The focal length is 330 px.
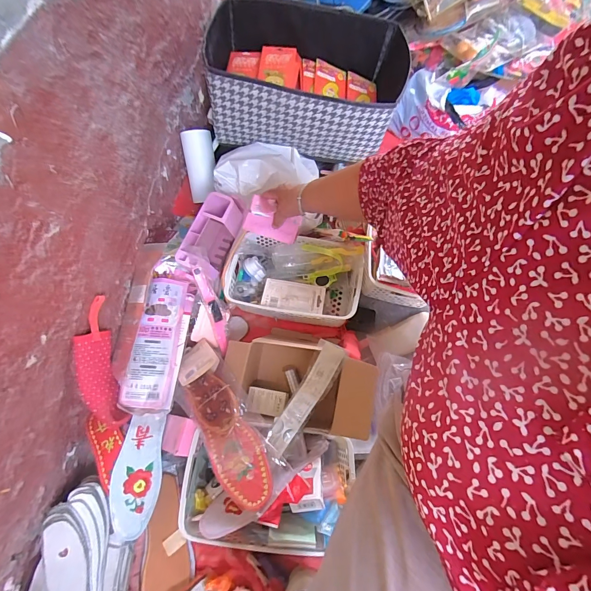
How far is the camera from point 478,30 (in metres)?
1.00

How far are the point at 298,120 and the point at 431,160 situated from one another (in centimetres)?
52.5

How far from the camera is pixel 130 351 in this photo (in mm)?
676

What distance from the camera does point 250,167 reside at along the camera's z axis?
738 millimetres

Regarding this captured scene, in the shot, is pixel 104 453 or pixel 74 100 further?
pixel 104 453

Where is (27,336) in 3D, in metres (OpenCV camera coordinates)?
(-0.414, 0.064, 0.505)

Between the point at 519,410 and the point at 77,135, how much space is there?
68.3 cm

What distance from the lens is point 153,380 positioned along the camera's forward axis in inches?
26.21

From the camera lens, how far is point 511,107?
0.642 ft

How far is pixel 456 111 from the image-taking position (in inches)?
35.04

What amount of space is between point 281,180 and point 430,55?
770mm

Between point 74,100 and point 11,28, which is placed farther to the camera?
point 74,100

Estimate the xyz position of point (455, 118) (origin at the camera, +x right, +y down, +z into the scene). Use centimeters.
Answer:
(42.6, -47.1, 87.2)

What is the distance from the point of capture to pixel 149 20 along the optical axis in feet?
2.30

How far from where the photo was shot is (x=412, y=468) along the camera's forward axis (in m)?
0.21

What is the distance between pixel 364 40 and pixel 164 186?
63.4cm

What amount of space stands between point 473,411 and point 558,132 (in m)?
0.15

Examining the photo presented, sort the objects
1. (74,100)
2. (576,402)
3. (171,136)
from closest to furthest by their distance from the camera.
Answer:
1. (576,402)
2. (74,100)
3. (171,136)

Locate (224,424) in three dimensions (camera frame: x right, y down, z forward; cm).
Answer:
(-12.5, 22.7, 57.8)

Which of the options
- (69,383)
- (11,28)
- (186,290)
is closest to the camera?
(11,28)

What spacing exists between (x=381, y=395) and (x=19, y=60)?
0.79 m

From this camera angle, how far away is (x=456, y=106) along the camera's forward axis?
0.89m

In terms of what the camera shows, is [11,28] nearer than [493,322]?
No
